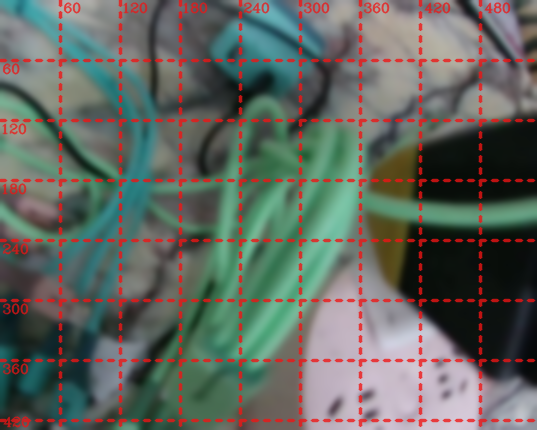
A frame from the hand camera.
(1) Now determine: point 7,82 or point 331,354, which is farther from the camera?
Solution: Point 7,82.
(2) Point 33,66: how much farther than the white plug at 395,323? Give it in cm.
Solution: 2.9cm.
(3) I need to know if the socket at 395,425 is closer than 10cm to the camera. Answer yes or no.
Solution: No.
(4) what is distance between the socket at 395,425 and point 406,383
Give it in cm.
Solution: 1.4cm.
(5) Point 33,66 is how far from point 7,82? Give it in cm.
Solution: 1.4cm.
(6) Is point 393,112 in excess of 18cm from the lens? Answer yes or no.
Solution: Yes.
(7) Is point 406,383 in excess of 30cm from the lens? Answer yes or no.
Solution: No.
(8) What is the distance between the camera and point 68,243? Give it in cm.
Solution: 15.9cm.
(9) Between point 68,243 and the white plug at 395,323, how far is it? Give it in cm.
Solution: 11.0cm.
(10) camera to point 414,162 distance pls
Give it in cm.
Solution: 10.9cm.
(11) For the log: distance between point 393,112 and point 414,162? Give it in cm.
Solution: 20.0cm.
